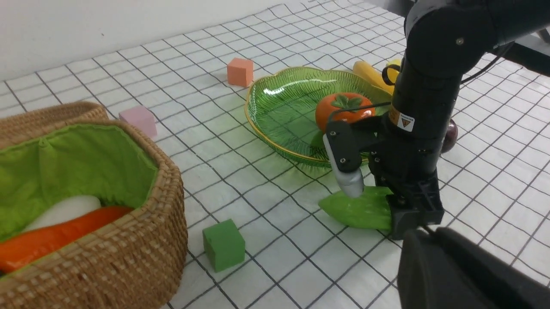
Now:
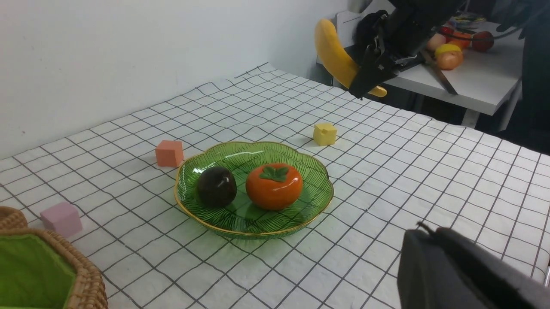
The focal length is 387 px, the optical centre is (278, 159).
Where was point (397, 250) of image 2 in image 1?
[469, 198]
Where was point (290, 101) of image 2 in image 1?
[366, 32]
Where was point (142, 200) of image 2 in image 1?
[212, 115]
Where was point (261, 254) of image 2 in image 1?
[326, 182]
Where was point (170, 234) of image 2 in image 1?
[238, 150]
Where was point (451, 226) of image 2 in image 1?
[531, 182]
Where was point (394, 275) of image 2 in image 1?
[464, 222]
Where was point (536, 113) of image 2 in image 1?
out of view
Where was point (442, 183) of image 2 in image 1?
[527, 135]
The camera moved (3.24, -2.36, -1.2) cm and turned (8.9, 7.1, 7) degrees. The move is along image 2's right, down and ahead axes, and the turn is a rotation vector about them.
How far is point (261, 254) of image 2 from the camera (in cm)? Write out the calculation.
Same point in image 1: (326, 182)
Lens distortion: small
With the camera's turn undone = (326, 182) rotated by (-8.9, -7.1, -7) degrees = (284, 240)
Shift in x = 284 - 261 = 23 px
Pixels from centre = 284 - 278 = 6 px
Depth = (focal length * move right - pixels from centre * move ahead) / shift = (387 * 3.24 - 6 * (-1.2)) / 23 = (1253.88 - (-7.2)) / 23 = 1261.08 / 23 = 54.8 cm
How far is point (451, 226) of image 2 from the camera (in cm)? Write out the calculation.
Same point in image 1: (531, 182)
Lens distortion: small
With the camera's turn undone = (531, 182) rotated by (-8.9, -7.1, -7) degrees = (475, 213)
Shift in x = 475 - 451 = 24 px
Pixels from centre = 475 - 278 = 197 px
Depth = (focal length * move right - pixels from centre * move ahead) / shift = (387 * 3.24 - 197 * (-1.2)) / 24 = (1253.88 - (-236.4)) / 24 = 1490.28 / 24 = 62.1 cm
